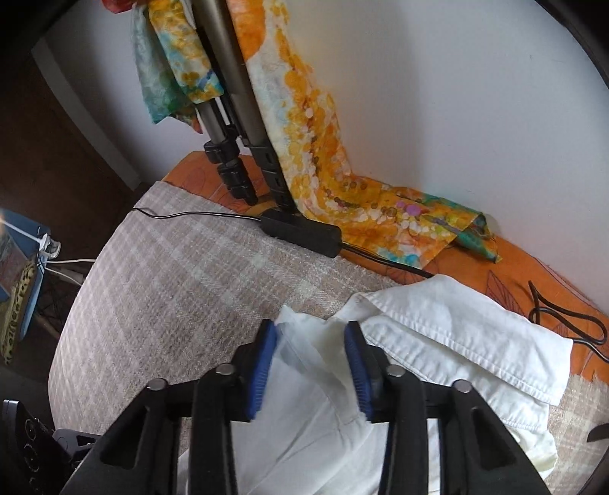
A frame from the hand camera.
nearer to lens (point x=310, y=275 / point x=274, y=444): Point x=274, y=444
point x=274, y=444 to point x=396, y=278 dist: 13.4 centimeters
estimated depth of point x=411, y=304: 10.9 centimeters
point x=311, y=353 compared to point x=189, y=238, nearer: Point x=311, y=353
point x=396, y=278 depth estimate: 15.0 centimeters
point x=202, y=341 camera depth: 16.4 centimeters
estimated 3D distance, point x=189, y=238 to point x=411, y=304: 21.8 centimeters
